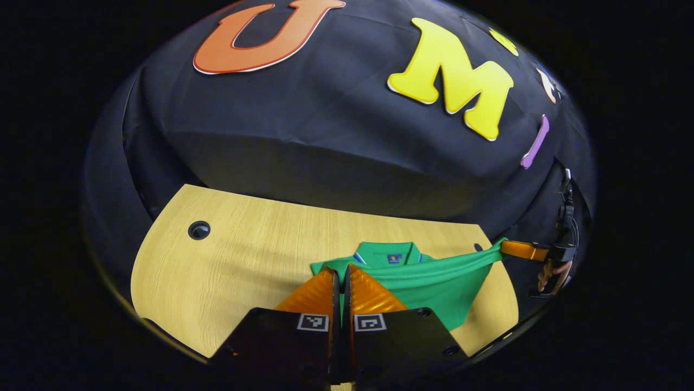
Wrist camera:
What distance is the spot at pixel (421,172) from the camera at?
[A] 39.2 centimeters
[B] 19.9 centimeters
A
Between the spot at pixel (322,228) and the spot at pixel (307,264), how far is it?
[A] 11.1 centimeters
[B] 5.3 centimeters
A
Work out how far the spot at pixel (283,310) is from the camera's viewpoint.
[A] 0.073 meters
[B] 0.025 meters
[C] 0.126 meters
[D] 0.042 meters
A
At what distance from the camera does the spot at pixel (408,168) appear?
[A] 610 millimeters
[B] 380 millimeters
B
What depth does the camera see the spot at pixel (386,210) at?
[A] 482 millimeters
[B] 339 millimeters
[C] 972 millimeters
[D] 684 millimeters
A
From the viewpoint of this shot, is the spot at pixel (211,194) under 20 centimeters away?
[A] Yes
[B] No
B
